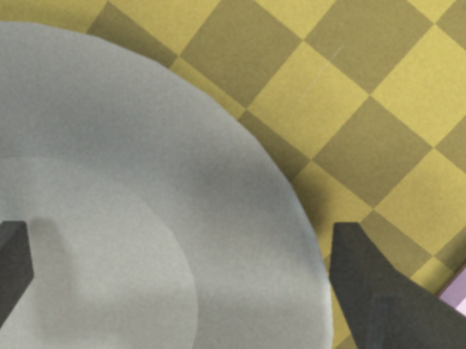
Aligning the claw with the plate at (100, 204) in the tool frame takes 2.4 cm to the left and 0.8 cm up.
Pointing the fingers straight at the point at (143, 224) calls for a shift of 1.1 cm to the left and 0.2 cm up.
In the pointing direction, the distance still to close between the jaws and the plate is 1.2 cm.
